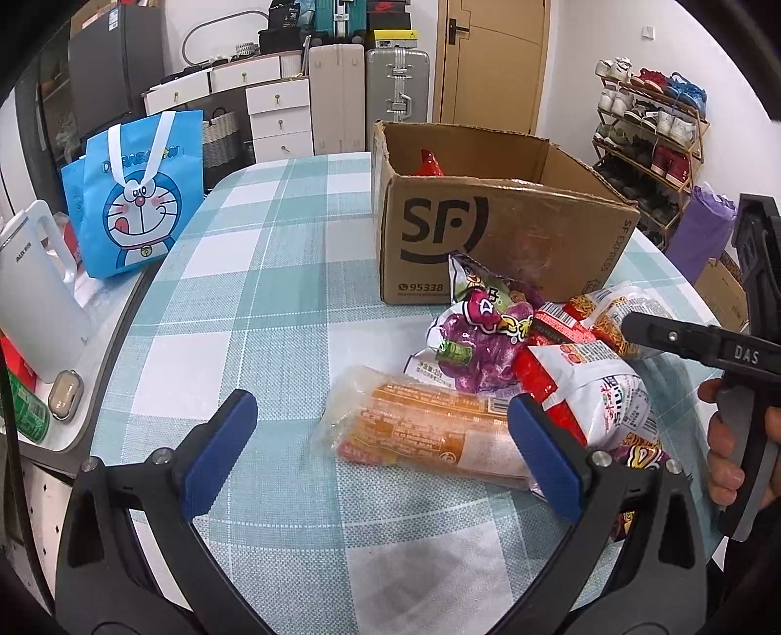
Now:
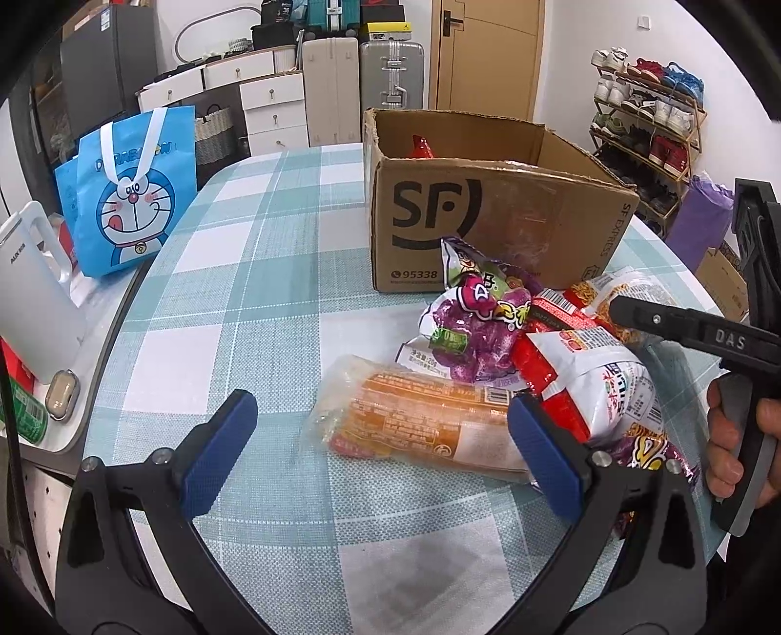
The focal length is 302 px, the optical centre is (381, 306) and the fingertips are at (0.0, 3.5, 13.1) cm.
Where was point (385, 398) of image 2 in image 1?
[393, 407]
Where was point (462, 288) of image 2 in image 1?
[467, 302]
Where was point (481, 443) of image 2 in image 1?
[485, 450]
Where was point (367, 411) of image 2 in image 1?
[377, 420]
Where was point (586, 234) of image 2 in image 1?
[588, 249]
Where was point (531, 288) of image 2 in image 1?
[534, 302]
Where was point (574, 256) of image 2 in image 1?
[576, 270]
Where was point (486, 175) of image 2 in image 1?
[493, 193]
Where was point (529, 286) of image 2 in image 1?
[532, 300]
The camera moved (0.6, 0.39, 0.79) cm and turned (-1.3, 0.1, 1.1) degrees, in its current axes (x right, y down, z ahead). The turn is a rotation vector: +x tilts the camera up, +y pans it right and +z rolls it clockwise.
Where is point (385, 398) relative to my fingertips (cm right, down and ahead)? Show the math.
Same point in image 1: (393, 407)
Lens distortion: small
With the camera's turn undone = (393, 407) rotated by (1.3, -0.1, -1.1) degrees = (394, 399)
Shift in x = 394 - 385 = 9 px, too small to triangulate
Depth ≈ 16.3 cm
Right of the camera = (x - centre x) * depth / focal length = (385 - 381) * 16.3 / 302 = 0.2 cm
Down from the camera = (y - centre y) * depth / focal length = (398 - 306) * 16.3 / 302 = 5.0 cm
Offset = (right, down, depth) - fingertips = (0.2, 5.0, 16.3) - (0.0, 3.5, 13.1) = (0.2, 1.5, 3.2) cm
Between the fingers? no
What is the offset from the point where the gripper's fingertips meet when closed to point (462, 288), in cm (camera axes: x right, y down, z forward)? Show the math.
Same point in image 1: (467, 302)
Lens distortion: small
With the camera's turn undone = (467, 302) rotated by (1.3, -0.1, -1.1) degrees = (466, 294)
Shift in y = 294 - 288 = 6 px, too small to triangulate
Depth ≈ 19.5 cm
Right of the camera = (x - centre x) * depth / focal length = (462 - 381) * 19.5 / 302 = 5.2 cm
Down from the camera = (y - centre y) * depth / focal length = (288 - 306) * 19.5 / 302 = -1.2 cm
Offset = (right, down, depth) - fingertips = (5.2, -1.2, 19.5) - (0.0, 3.5, 13.1) = (5.2, -4.7, 6.4) cm
Between the fingers? no
